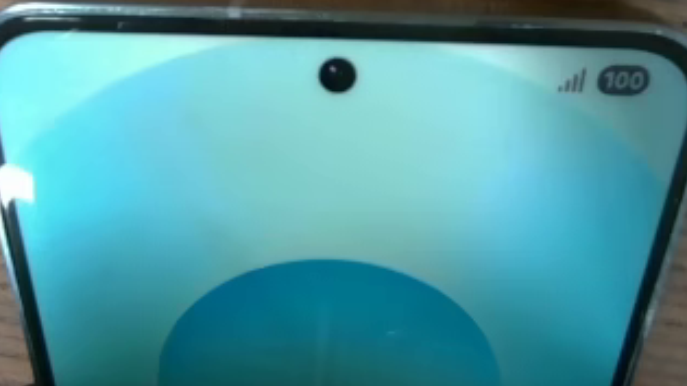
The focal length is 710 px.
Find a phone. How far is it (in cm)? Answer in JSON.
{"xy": [341, 203], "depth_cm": 7.0}
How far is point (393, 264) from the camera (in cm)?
7.3
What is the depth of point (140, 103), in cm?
6.6
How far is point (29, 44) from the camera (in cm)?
6.4
